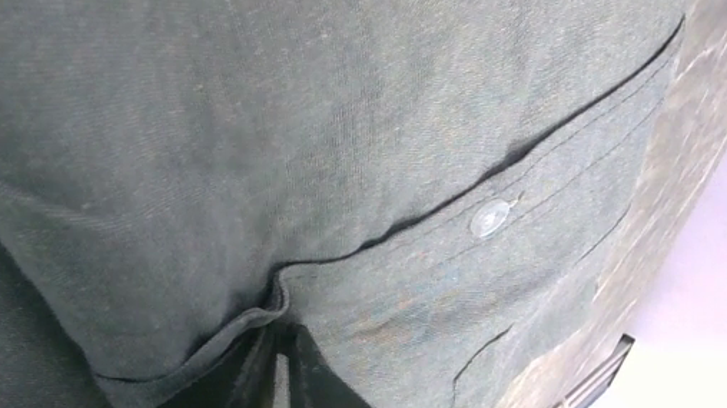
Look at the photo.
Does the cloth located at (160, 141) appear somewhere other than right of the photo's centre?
yes
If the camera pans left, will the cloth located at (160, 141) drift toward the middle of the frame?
yes
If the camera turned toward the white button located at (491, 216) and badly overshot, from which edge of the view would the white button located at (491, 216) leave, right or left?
left
